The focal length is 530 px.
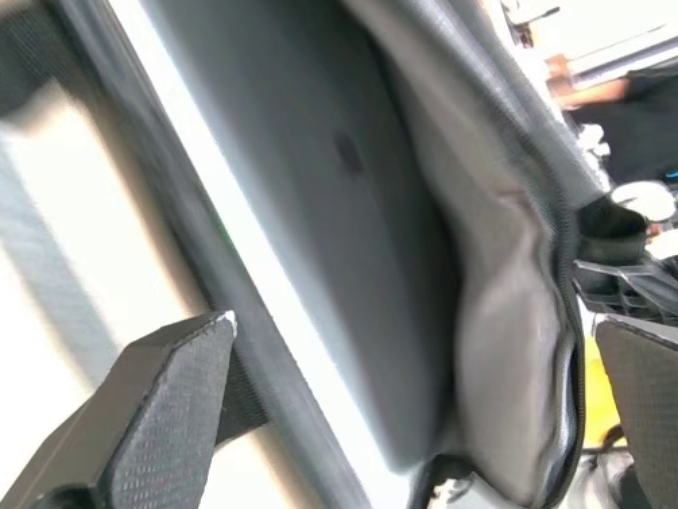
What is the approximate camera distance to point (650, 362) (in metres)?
0.084

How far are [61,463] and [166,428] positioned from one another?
1.4 cm

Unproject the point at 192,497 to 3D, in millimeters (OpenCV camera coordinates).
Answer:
(-23, 37, 81)

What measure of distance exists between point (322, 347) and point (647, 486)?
17.4 cm

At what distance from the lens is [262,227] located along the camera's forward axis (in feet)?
0.759

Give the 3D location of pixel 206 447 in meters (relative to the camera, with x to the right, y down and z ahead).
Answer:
(-0.022, 0.032, 0.088)

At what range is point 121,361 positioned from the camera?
0.254 ft

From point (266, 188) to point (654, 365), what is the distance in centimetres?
18.7

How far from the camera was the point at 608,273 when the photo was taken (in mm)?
211

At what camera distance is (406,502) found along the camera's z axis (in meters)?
0.273

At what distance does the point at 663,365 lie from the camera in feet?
0.262

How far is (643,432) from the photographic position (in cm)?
8.6

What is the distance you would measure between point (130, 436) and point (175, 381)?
0.013 m

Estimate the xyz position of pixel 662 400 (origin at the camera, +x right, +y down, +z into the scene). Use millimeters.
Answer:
(52, 23, 80)

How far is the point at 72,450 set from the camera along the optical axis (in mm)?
63

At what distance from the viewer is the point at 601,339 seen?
0.105 metres
